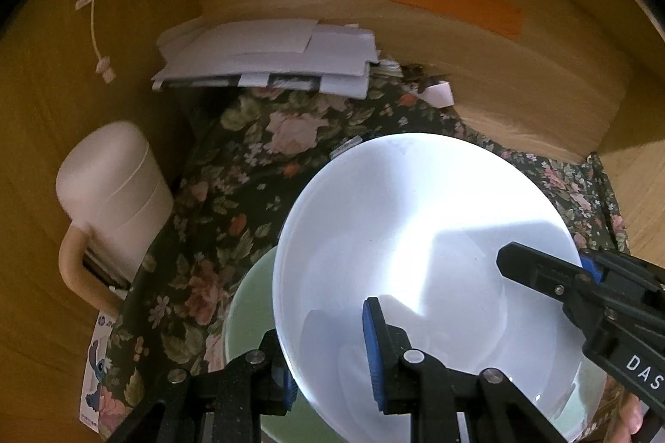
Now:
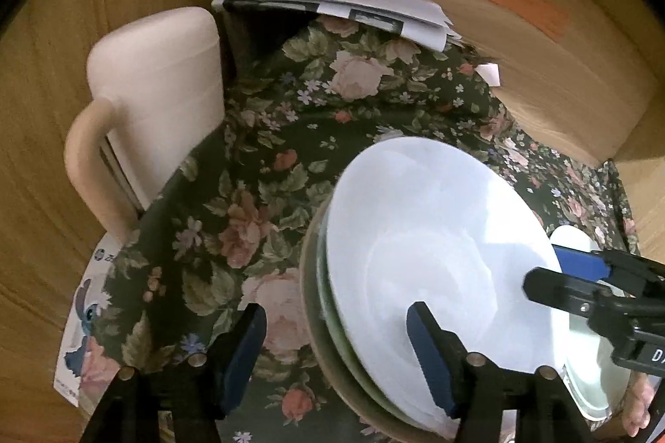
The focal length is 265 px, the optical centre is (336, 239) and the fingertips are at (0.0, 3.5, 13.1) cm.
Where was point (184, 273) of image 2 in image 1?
[162, 336]
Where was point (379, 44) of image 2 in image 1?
[308, 98]
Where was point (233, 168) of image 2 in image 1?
[187, 249]
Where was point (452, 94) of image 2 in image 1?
[396, 129]
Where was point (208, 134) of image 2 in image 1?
[160, 230]
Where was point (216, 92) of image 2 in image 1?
[160, 192]
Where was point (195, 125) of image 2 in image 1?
[148, 226]
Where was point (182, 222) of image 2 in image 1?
[153, 302]
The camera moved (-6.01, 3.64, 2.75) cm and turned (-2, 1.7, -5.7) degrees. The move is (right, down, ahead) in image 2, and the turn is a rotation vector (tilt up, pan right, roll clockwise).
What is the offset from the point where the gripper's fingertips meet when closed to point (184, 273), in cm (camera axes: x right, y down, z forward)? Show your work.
Same point in image 1: (162, 336)
Lens distortion: too large to triangulate
Estimated depth ≈ 13.9 cm
Right of the camera ≈ -9.1 cm
Down from the camera ≈ 2.1 cm
From the fingertips = (right, down, depth) − fingertips = (-9.1, 2.1, 13.9) − (0.0, 3.5, 13.1) = (-9.1, -1.4, 0.8) cm
Between the fingers? no
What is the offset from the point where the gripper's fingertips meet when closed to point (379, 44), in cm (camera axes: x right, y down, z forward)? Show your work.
Same point in image 1: (308, 98)
Lens distortion: too large to triangulate
Estimated depth ≈ 19.7 cm
Right of the camera ≈ 4.0 cm
Down from the camera ≈ -18.4 cm
From the fingertips = (right, down, depth) − fingertips = (4.0, -18.4, 19.7) − (0.0, 3.5, 13.1) = (4.0, -21.9, 6.6) cm
Between the fingers? no
